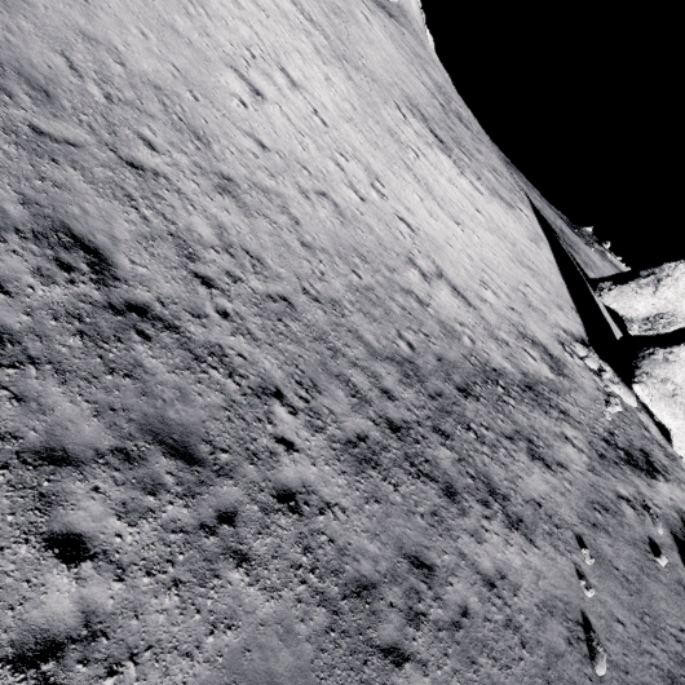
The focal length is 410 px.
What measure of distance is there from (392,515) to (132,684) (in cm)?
583

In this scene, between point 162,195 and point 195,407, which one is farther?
point 162,195

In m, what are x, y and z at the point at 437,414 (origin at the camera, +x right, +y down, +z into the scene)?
(2.86, 2.14, 12.94)

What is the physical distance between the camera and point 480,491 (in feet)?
40.2

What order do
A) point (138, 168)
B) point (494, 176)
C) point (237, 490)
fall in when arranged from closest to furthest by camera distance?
1. point (237, 490)
2. point (138, 168)
3. point (494, 176)

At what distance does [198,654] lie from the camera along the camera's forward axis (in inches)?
226

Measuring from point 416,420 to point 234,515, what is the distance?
6.45m

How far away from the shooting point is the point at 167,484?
653 centimetres

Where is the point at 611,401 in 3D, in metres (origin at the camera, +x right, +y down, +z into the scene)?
(13.86, 2.95, 22.36)

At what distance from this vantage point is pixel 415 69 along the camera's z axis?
99.8 ft

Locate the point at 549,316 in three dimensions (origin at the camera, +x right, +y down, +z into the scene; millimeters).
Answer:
(11686, -1583, 24009)

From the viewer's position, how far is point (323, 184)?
1537 cm

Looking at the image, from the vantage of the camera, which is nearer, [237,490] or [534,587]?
[237,490]

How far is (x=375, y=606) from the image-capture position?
8125 mm

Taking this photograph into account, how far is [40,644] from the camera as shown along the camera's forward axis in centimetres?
468

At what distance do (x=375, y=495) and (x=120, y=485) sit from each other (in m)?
5.53

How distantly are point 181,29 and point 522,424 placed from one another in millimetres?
18444

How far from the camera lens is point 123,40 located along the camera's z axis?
10.9m

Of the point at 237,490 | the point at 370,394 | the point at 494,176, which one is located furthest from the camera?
the point at 494,176

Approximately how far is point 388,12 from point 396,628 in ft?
145

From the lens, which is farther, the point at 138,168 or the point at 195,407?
the point at 138,168

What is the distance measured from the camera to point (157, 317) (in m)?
7.98

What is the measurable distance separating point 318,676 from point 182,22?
18.1 m
